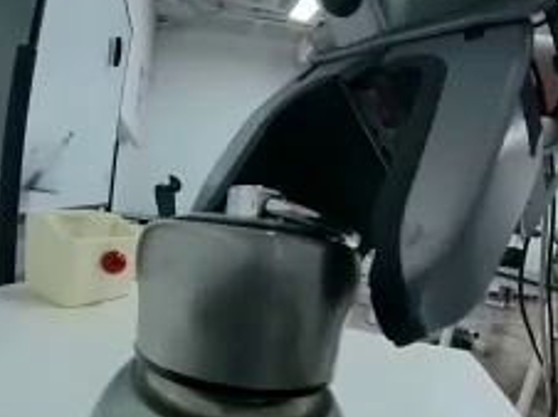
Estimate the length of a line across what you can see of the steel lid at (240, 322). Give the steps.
Real span ≈ 3.2 cm
Opposite edges: (232, 394), (252, 218)
Span in pixels = sqrt((252 - 232)^2 + (394 - 218)^2) = 177 px
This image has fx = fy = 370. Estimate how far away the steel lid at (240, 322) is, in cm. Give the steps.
Distance = focal length * real span / span in pixels = 370 * 3.2 / 177 = 6.7 cm
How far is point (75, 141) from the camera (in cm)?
98.4
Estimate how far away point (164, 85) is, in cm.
435.3
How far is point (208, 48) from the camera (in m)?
4.331
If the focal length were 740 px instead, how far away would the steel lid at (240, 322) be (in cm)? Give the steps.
Distance = focal length * real span / span in pixels = 740 * 3.2 / 177 = 13.4 cm
